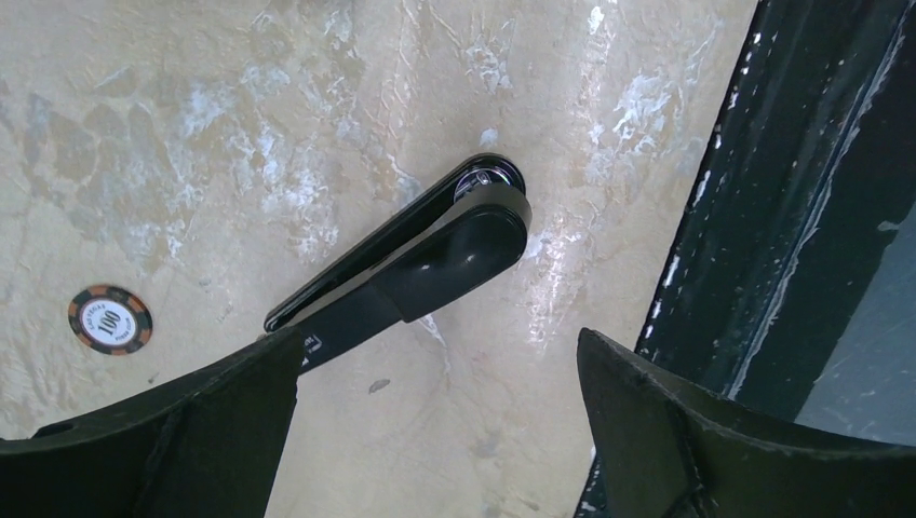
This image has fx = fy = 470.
1. What is the distance between the camera and the stapler located at (453, 240)?
16.9 cm
2. Ignore everything else; how wide is the poker chip?
4.1 cm
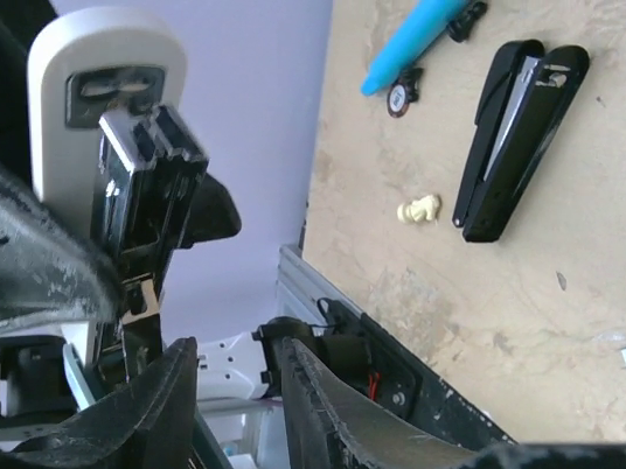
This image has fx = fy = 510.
3. What is the distance between the camera and the black stapler?
34.9 cm
4. Ignore everything else; how wide is the black stapler?
5.9 cm
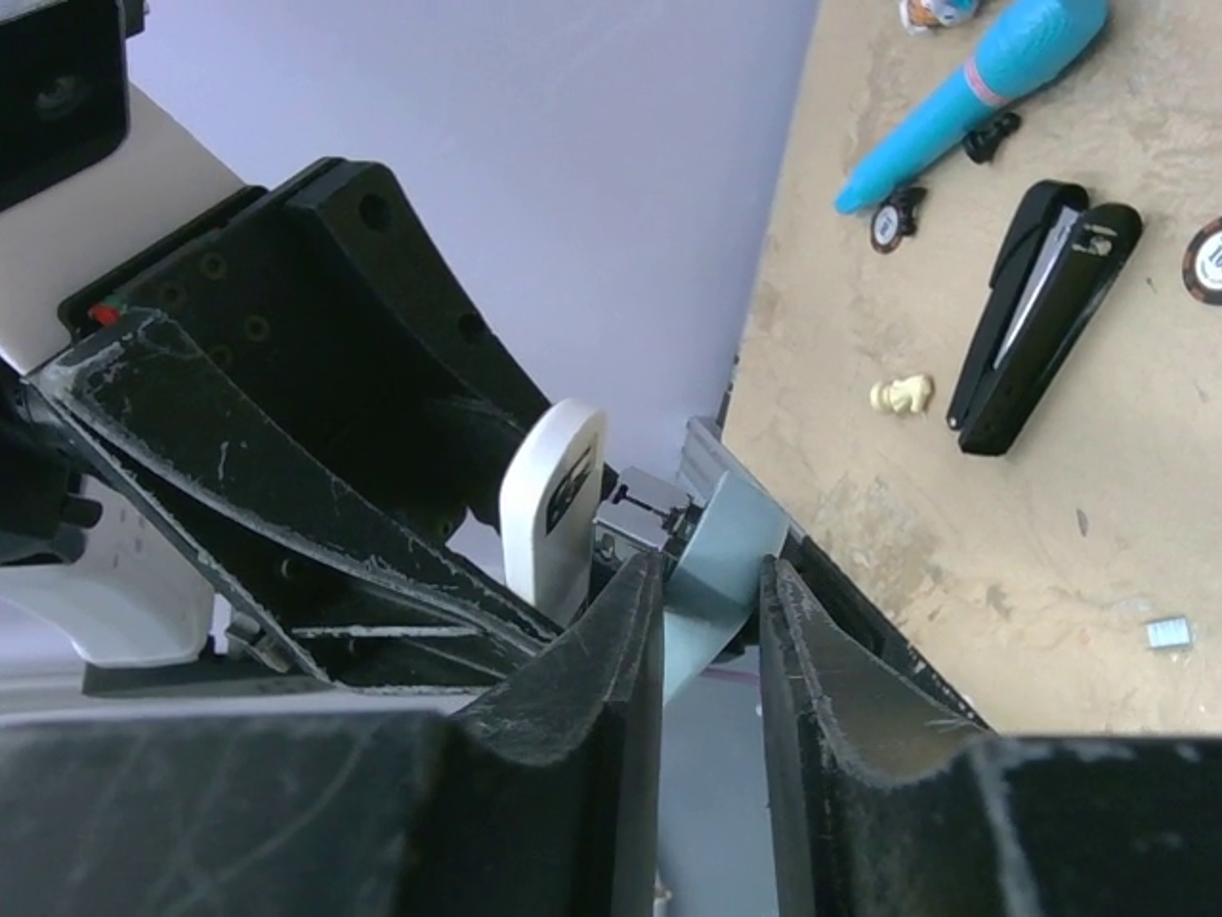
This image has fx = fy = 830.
5. What is the distance between the camera and the black stapler?
41.7 cm
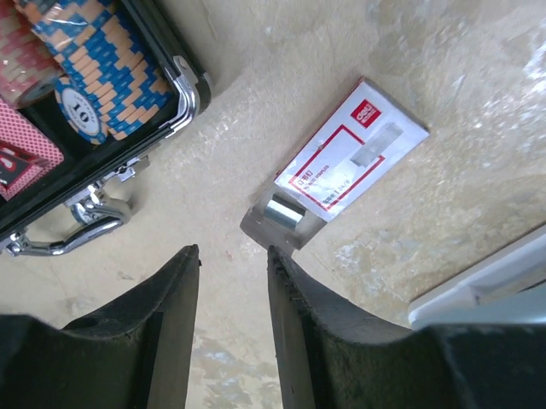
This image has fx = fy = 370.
6. What is the distance between the camera and the red-and-white small box located at (372, 132)?
17.2 cm
